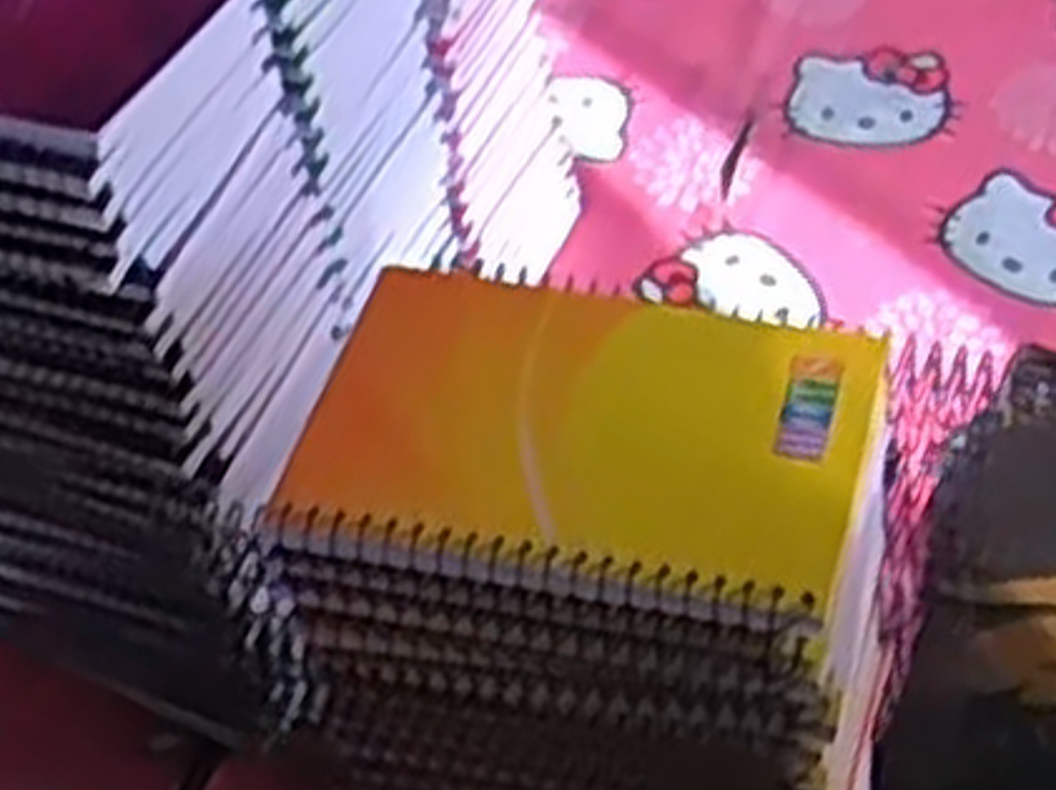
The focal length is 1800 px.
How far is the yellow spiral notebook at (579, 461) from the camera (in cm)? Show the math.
Endpoints: (326, 378), (863, 481)
True span ≈ 12.8 cm
Span in the image = √((863 - 326)² + (481 - 378)²) = 547 px
Depth = focal length × true span / span in the image = 1800 × 12.8 / 547 = 42.1 cm
